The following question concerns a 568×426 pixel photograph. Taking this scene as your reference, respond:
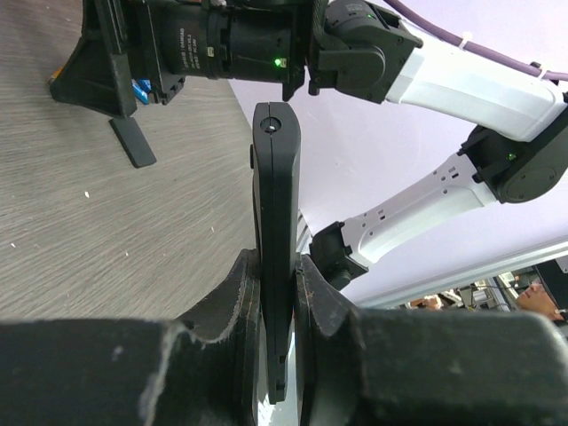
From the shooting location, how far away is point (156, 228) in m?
0.367

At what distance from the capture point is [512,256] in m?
0.773

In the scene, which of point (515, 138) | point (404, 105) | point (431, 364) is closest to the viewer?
point (431, 364)

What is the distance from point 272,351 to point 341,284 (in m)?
0.382

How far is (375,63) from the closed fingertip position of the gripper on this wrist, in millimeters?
188

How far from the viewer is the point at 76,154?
1.004 ft

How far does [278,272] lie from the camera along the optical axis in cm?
11.5

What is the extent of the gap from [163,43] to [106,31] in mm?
43

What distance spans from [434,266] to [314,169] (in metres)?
0.370

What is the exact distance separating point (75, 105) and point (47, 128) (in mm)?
31

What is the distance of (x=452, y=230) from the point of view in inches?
31.33

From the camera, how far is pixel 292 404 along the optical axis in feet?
1.570

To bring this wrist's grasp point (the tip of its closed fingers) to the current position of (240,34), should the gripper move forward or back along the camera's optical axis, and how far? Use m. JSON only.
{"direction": "forward", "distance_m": 0.113}

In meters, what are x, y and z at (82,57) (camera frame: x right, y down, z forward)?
(-0.158, -0.123, 0.269)

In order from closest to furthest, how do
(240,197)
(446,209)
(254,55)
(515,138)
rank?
(254,55) < (515,138) < (446,209) < (240,197)

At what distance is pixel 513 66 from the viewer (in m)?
0.337

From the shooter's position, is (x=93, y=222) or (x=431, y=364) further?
(x=93, y=222)

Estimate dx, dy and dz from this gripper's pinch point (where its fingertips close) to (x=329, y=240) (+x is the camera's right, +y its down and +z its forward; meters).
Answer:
(0.070, 0.019, 0.372)

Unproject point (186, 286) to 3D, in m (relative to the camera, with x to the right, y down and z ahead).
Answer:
(-0.106, 0.077, 0.376)

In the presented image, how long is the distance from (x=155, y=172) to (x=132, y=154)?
3.8 centimetres

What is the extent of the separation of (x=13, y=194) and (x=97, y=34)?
0.426 ft

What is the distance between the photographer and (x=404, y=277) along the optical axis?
854 millimetres

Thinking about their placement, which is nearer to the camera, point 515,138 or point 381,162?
point 515,138

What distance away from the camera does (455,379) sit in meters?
0.030

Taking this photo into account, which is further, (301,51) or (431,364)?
(301,51)

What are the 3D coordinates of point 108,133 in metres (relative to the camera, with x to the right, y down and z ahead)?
(-0.180, -0.083, 0.353)

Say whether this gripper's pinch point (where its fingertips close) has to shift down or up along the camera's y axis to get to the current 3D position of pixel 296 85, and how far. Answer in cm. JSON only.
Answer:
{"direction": "up", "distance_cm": 12.7}
